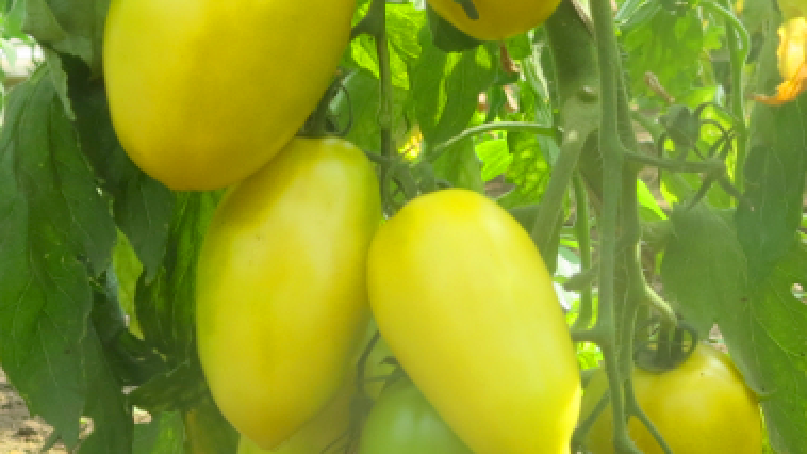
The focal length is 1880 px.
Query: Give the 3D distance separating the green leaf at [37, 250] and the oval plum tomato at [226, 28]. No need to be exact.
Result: 14 centimeters
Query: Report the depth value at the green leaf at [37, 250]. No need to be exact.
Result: 63 centimeters
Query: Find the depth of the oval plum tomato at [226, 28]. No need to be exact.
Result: 53 centimeters
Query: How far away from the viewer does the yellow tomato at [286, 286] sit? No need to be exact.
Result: 55 centimeters
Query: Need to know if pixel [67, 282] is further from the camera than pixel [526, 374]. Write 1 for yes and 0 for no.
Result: 1
